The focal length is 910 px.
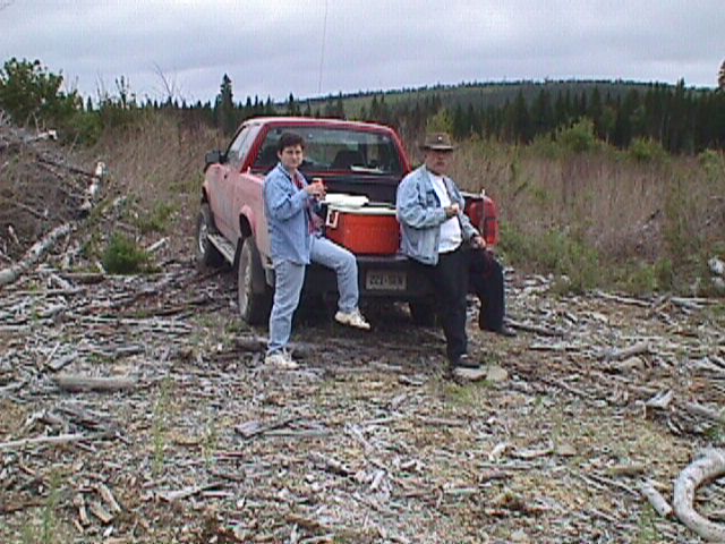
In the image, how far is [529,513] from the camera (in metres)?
4.70

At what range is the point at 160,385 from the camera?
6641 mm

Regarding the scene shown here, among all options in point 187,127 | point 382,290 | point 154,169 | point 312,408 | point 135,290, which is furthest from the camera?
point 187,127

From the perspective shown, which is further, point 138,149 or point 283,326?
point 138,149

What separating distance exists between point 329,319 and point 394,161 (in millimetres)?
1890

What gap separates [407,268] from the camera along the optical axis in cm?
751

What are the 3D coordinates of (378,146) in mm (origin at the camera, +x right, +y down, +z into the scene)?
(173, -1318, 9602)

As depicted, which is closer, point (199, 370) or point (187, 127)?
point (199, 370)

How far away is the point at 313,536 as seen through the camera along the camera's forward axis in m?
4.38

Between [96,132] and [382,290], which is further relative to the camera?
[96,132]

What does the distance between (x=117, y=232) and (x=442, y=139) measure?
7.72 m

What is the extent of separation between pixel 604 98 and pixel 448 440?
5257 centimetres

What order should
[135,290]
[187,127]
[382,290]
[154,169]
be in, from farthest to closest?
[187,127], [154,169], [135,290], [382,290]

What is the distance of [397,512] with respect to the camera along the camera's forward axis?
4680 mm

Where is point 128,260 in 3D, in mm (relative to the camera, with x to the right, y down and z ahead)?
(-2859, -145, 11141)

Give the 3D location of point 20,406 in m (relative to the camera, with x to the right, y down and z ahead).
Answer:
(-2.30, 0.90, 6.14)

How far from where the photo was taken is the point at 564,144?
2805 centimetres

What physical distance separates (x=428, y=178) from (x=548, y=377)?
184 centimetres

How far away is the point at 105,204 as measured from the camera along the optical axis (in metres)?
15.2

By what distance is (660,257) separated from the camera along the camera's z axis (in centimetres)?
1282

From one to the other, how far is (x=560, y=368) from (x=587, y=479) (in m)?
2.37

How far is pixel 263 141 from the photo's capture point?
30.3 feet

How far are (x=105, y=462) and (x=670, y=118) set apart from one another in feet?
159
